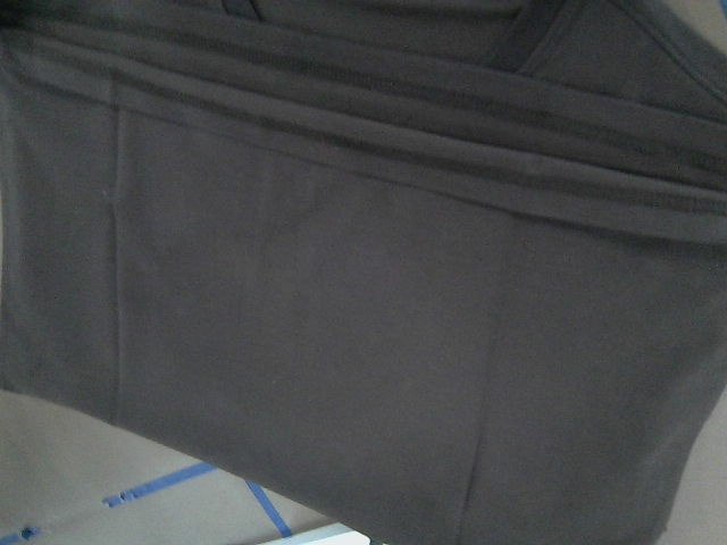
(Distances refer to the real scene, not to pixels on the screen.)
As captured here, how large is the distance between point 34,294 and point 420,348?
1.005 ft

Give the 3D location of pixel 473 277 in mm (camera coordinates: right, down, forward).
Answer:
(64, 4, 313)

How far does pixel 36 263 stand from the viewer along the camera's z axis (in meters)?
0.401

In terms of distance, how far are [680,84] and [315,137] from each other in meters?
0.192

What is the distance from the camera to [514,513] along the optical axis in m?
0.356

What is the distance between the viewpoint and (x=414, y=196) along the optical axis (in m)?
0.307

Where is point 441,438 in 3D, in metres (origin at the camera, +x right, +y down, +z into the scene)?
(0.051, 0.113, 0.353)

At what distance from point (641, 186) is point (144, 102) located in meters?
0.297

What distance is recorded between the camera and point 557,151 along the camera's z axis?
0.914 feet

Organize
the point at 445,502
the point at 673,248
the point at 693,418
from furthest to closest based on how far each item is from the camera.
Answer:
the point at 445,502 → the point at 693,418 → the point at 673,248

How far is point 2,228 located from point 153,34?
0.204m

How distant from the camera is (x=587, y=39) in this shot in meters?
0.259

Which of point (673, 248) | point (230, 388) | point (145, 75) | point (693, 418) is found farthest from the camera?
point (230, 388)

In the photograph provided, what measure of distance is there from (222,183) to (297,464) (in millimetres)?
212

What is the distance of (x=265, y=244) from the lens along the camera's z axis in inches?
13.54

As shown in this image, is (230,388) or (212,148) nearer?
(212,148)

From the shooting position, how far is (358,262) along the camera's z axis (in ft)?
1.083

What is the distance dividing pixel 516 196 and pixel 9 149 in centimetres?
35.1

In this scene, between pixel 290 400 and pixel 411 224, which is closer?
pixel 411 224

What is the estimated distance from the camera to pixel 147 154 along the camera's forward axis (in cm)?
34.7

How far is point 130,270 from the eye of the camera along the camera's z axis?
380 mm

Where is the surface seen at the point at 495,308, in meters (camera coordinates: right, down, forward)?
(0.078, 0.022, 0.315)

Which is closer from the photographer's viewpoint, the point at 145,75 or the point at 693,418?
the point at 693,418
